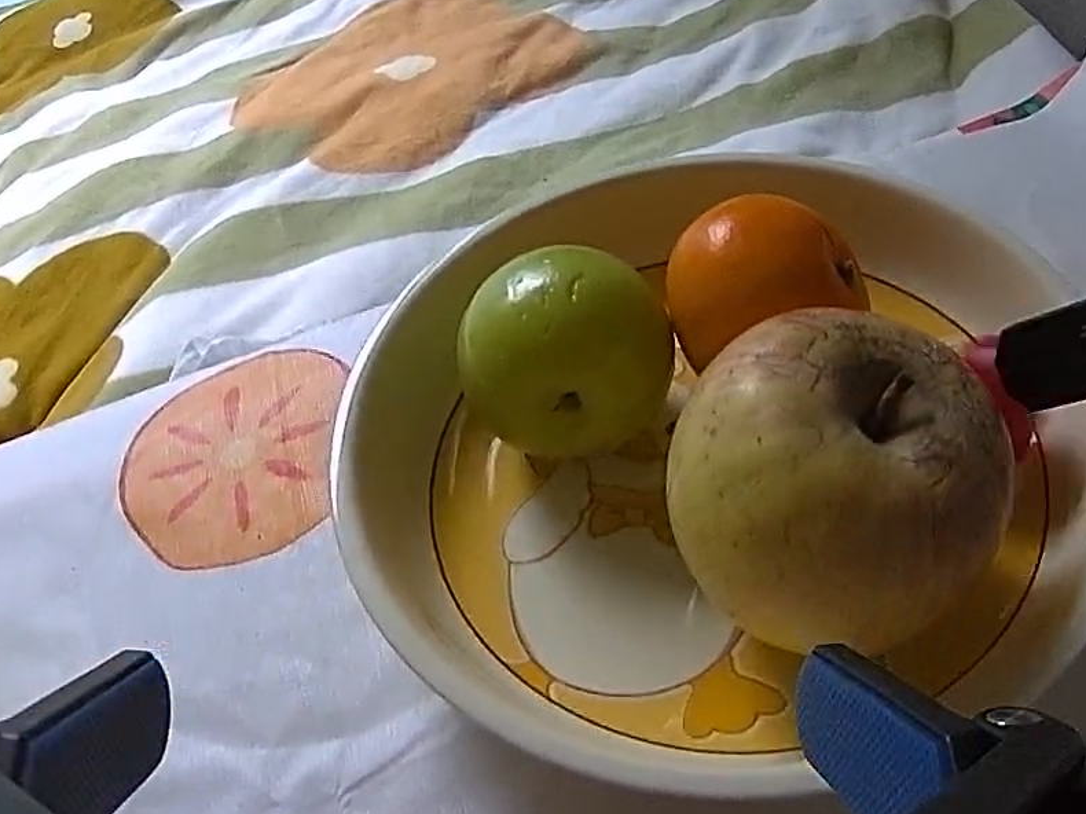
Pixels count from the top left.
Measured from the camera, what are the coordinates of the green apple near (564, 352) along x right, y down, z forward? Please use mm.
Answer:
(20, -18, 244)
